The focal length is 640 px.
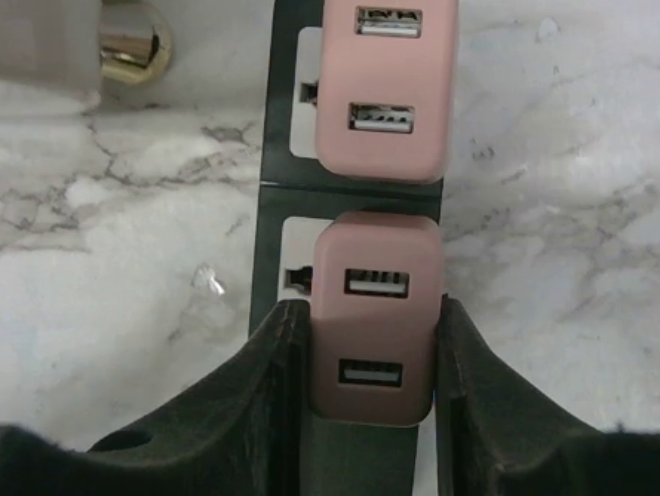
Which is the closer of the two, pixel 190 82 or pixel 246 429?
pixel 246 429

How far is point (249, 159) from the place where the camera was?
0.684 ft

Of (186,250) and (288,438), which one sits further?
(186,250)

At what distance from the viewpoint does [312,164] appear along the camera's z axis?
0.554 feet

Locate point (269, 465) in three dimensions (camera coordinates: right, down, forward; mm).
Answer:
(-8, 28, 85)

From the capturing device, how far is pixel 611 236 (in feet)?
0.610

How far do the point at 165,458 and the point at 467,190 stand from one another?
0.148 m

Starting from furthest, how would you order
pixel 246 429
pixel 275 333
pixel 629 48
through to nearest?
pixel 629 48 > pixel 275 333 > pixel 246 429

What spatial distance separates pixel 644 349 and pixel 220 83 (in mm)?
156

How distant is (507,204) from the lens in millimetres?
192

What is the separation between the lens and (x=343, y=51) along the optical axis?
0.394 feet

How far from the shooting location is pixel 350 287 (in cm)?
12.6

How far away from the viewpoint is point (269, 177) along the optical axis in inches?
6.80

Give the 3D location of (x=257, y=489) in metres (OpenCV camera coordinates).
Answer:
(-0.008, 0.029, 0.079)

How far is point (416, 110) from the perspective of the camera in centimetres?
11.8

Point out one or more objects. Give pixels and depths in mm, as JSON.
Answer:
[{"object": "black power strip", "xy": [276, 95], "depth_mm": 170}]

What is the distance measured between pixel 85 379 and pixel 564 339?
0.525 ft

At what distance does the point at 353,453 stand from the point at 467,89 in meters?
0.110
